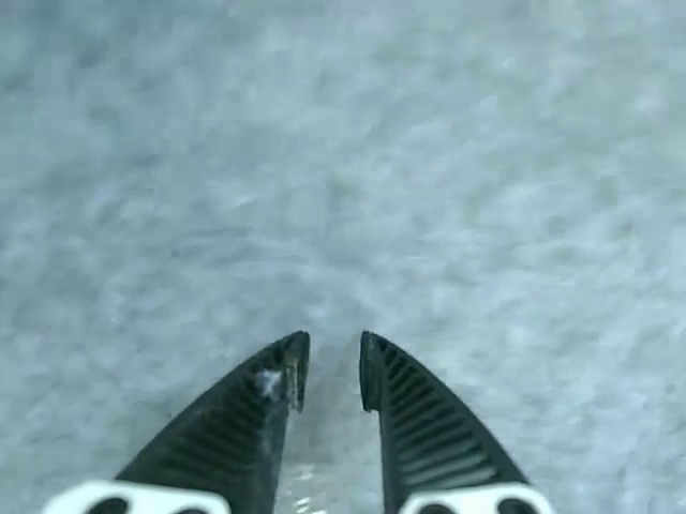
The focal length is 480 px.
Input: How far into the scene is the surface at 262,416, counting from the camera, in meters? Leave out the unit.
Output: 0.096
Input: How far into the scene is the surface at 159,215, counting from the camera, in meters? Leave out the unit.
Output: 0.114
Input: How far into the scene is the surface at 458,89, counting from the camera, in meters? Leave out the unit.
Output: 0.111
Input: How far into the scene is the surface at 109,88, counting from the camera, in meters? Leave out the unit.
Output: 0.106
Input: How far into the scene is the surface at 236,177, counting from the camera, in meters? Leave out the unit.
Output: 0.113
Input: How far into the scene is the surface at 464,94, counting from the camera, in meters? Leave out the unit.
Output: 0.112
